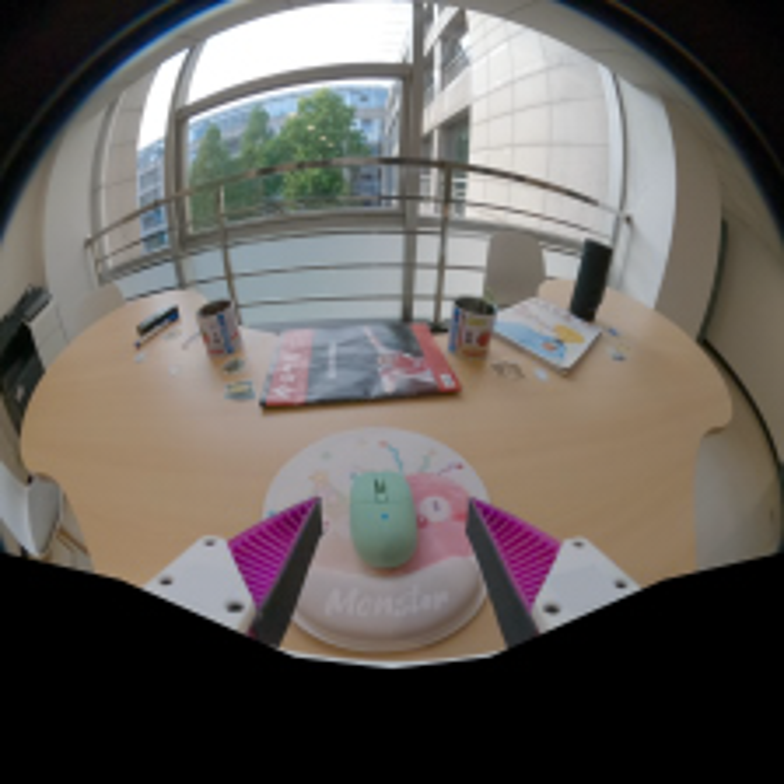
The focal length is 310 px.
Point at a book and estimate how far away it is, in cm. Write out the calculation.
Location: (365, 362)
Edges: (272, 369), (443, 356)
Span in pixels = sqrt((443 - 272)**2 + (369 - 356)**2) = 171 px
Real span ~ 27.4 cm
Depth = focal length * real span / span in pixels = 310 * 27.4 / 171 = 49.7 cm
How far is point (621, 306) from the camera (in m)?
0.823
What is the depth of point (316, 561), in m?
0.240
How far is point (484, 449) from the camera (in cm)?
35.5
